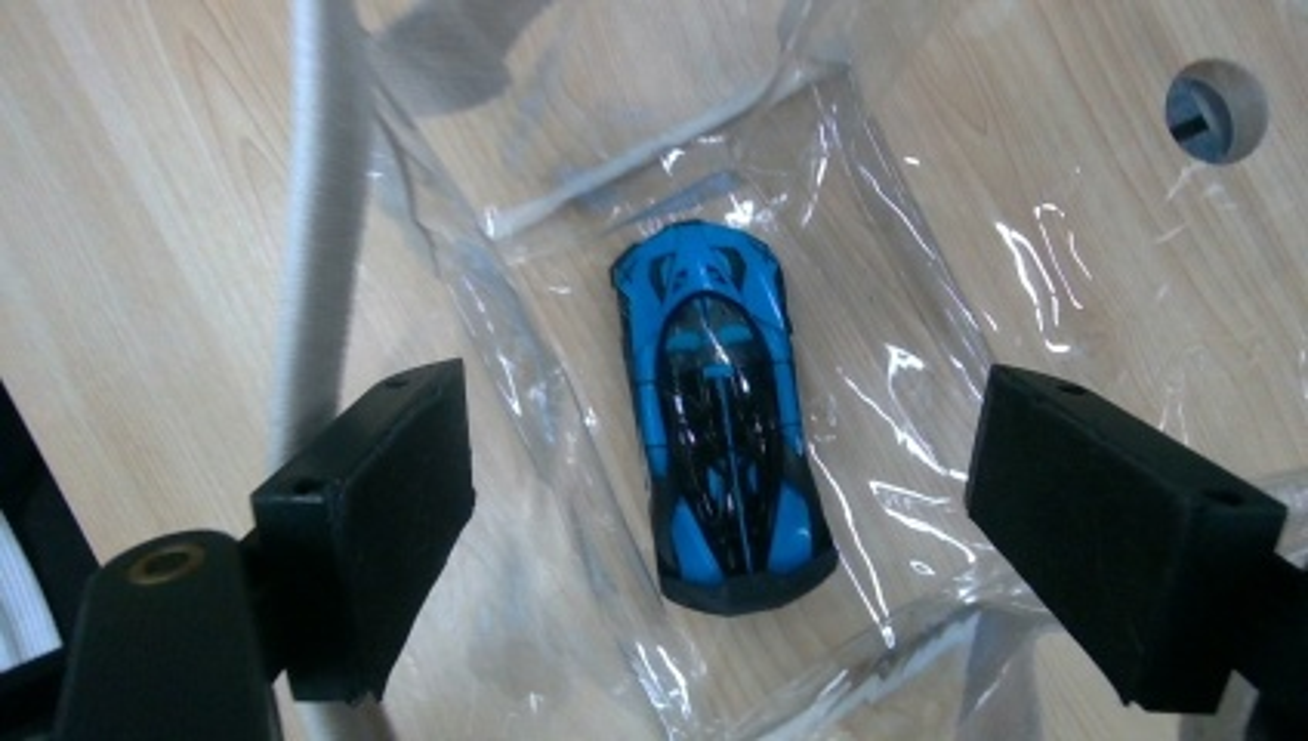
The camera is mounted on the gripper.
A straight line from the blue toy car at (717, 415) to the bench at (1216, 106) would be 280 mm long.
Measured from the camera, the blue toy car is 257 mm away.
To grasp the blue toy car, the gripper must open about 63 mm.
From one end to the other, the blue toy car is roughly 153 mm.
